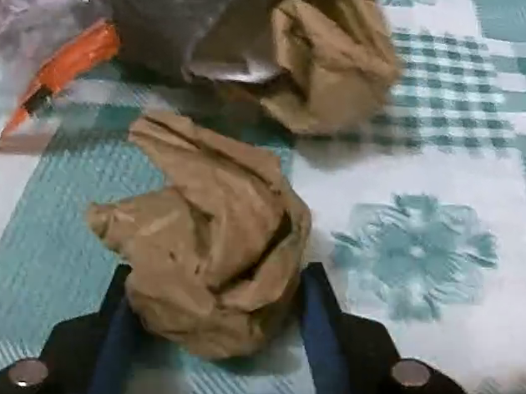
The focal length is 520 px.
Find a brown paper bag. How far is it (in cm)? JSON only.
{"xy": [212, 248], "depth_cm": 9.7}
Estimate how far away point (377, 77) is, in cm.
13.5
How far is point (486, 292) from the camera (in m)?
0.126
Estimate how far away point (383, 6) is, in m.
0.223
